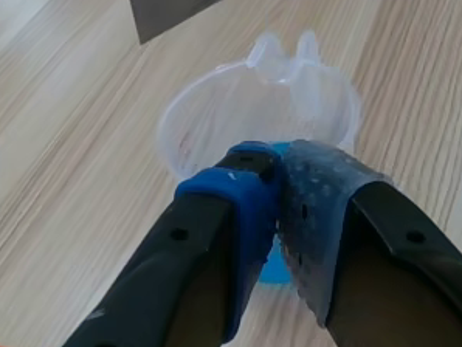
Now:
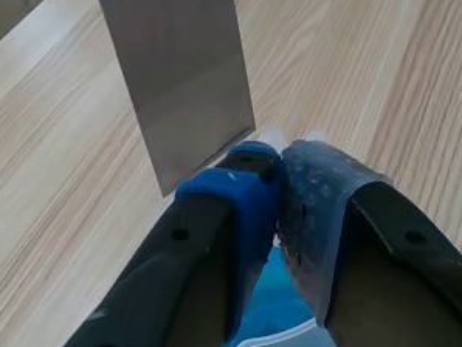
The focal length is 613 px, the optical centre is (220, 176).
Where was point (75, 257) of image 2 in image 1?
[87, 171]
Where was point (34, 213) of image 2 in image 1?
[46, 137]
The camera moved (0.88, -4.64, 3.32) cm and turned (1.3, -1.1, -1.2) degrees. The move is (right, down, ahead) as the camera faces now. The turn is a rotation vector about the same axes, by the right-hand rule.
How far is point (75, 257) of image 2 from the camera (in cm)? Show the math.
Match in image 1: (87, 171)
Lens distortion: small
Corrected for the turn = (87, 171) rotated by (-1.3, 1.1, 1.2) degrees = (99, 182)
Disparity in y = 182 − 257 = -75 px
Pixels from centre = 182 − 176 = 6 px
Depth = (focal length × move down − pixels from centre × move ahead) ÷ disparity = (613 × (-4.64) − 6 × 3.32) ÷ (-75) = (-2844.32 − 19.92) ÷ (-75) = -2864.24 ÷ (-75) = 38.2 cm
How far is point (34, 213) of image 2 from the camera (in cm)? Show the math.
Match in image 1: (46, 137)
Lens distortion: small
Corrected for the turn = (46, 137) rotated by (-1.3, 1.1, 1.2) degrees = (60, 148)
Disparity in y = 148 − 213 = -65 px
Pixels from centre = 148 − 176 = -28 px
Depth = (focal length × move down − pixels from centre × move ahead) ÷ disparity = (613 × (-4.64) − (-28) × 3.32) ÷ (-65) = (-2844.32 − (-92.96)) ÷ (-65) = -2751.36 ÷ (-65) = 42.3 cm
